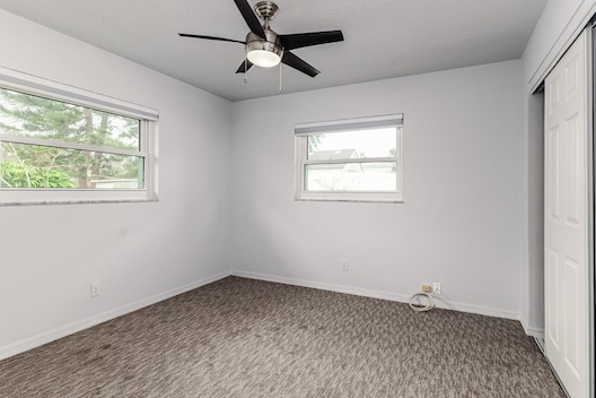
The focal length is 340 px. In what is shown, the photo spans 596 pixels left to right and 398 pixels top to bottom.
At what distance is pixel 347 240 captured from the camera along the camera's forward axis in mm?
4019

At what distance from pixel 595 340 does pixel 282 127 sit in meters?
3.62

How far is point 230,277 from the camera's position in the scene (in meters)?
4.70

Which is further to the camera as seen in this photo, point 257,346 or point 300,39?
point 257,346

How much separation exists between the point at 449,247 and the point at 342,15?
2.48 metres

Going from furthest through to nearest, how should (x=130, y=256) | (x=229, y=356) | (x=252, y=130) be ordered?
(x=252, y=130) > (x=130, y=256) > (x=229, y=356)

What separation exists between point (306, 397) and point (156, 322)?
1.74 m

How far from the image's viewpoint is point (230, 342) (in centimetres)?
276

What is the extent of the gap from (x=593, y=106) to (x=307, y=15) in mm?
1797

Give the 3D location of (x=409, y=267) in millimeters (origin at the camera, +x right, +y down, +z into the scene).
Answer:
(1216, 742, 3681)

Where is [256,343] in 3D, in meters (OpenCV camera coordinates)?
(-0.33, 1.16, 2.74)

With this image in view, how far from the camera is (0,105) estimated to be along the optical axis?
2.50 metres

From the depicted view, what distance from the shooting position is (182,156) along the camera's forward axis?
3.98 meters

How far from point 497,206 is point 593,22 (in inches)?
79.1

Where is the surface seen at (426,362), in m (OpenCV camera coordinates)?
(0.91, 1.16, 2.42)

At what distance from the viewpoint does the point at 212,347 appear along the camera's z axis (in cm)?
267

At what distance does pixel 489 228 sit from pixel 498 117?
110cm

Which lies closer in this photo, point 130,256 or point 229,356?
point 229,356

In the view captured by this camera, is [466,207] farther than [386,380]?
Yes

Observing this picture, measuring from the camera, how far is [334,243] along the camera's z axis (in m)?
4.09

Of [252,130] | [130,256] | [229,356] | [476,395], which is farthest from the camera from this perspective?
[252,130]

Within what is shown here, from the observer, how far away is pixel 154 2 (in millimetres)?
2279

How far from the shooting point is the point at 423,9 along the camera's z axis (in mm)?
2318
